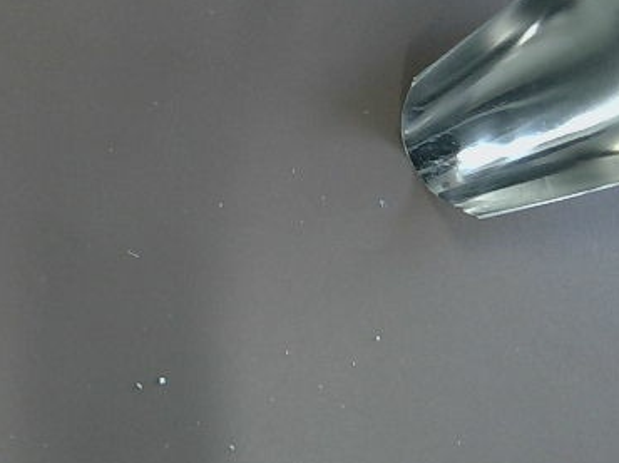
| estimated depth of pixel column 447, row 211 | 0.364 meters |
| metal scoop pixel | column 578, row 81 |
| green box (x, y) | No green box in this image |
